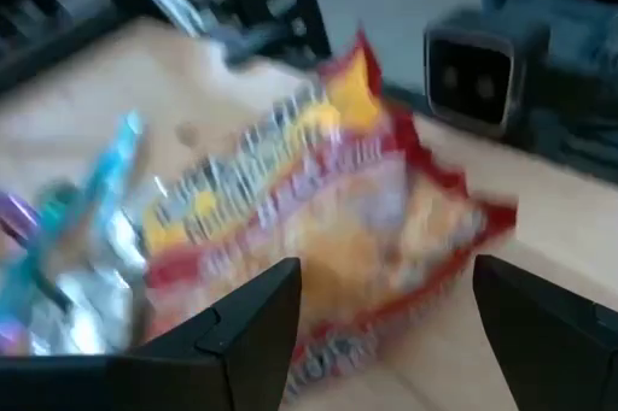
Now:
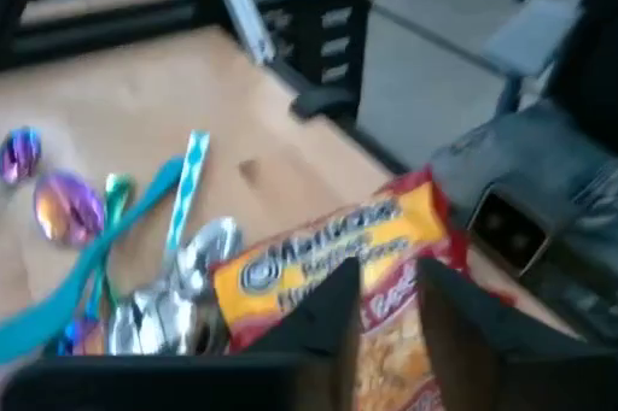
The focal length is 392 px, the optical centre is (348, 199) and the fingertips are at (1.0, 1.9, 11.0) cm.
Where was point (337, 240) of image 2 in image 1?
[256, 148]
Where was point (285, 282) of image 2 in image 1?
[196, 206]
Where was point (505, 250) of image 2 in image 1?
[474, 107]
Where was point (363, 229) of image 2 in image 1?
[286, 128]
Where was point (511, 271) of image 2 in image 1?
[492, 134]
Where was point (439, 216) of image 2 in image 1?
[376, 94]
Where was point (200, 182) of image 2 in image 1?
[137, 160]
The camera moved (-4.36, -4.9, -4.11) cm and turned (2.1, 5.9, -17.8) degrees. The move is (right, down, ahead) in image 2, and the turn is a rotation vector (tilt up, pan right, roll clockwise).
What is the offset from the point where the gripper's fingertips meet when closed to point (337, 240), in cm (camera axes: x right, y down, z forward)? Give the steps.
In image 1: (256, 148)
Lens distortion: small
With the camera's turn undone = (256, 148) rotated by (-2.1, -5.9, 17.8) degrees = (232, 129)
Parallax in y = 129 - 240 = -111 px
Pixels from centre = 129 - 199 = -70 px
Depth = (focal length * move down - pixels from centre * move ahead) / parallax = (392 * (-4.9) - (-70) * (-4.11)) / (-111) = (-1920.8 - 287.7) / (-111) = -2208.5 / (-111) = 19.9 cm
Right of the camera = (x - centre x) * depth / focal length = (337 - 348) * 19.9 / 392 = -0.6 cm
Down from the camera = (y - centre y) * depth / focal length = (240 - 199) * 19.9 / 392 = 2.1 cm
From the fingertips = (right, down, depth) - fingertips = (-0.6, 2.1, 19.9) - (1.0, 1.9, 11.0) = (-1.6, 0.2, 8.9) cm
If I closed now, would that point be between the fingertips? no
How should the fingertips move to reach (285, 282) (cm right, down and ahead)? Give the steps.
In image 1: (196, 206)
Lens distortion: small
With the camera's turn undone = (196, 206) rotated by (-2.1, -5.9, 17.8) degrees = (151, 165)
Parallax in x = 151 - 285 = -134 px
Pixels from centre = 151 - 348 = -197 px
Depth = (focal length * move right - pixels from centre * move ahead) / parallax = (392 * (-4.36) - (-197) * (-4.11)) / (-134) = (-1709.12 - 809.67) / (-134) = -2518.79 / (-134) = 18.8 cm
Right of the camera = (x - centre x) * depth / focal length = (285 - 348) * 18.8 / 392 = -3.0 cm
Down from the camera = (y - centre y) * depth / focal length = (282 - 199) * 18.8 / 392 = 4.0 cm
From the fingertips = (right, down, depth) - fingertips = (-3.0, 4.0, 18.8) - (1.0, 1.9, 11.0) = (-4.0, 2.1, 7.8) cm
If I closed now, would that point be between the fingertips? no
